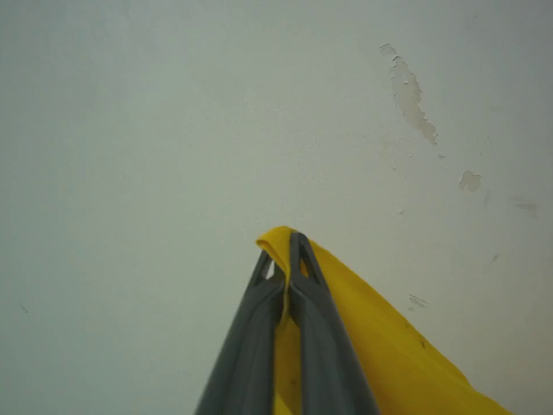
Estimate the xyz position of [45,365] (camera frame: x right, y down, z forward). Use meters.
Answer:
(-0.190, 0.130, 0.241)

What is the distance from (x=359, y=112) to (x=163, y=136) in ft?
0.488

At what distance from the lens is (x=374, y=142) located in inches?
8.10

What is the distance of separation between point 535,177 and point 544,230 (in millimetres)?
39

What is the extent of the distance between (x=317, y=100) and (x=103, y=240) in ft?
0.653

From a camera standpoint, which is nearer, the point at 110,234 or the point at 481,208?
the point at 481,208

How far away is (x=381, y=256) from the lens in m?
0.207

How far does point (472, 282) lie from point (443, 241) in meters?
0.035

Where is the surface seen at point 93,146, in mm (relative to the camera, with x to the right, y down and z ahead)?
(-142, -48, 228)

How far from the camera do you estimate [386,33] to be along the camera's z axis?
0.685 feet

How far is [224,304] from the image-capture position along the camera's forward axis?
0.222 m

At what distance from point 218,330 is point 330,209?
12.5cm

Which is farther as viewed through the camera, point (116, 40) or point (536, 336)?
point (116, 40)

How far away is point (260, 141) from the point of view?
225 millimetres

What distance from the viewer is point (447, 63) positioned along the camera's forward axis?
0.198 metres

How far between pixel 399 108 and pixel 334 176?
7.0 cm

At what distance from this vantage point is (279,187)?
22.1 centimetres

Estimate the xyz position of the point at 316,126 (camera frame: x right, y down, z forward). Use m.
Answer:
(0.030, -0.061, 0.212)

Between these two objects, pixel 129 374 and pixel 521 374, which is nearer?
pixel 521 374

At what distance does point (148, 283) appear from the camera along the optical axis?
0.232 m

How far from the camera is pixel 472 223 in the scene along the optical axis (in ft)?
0.651
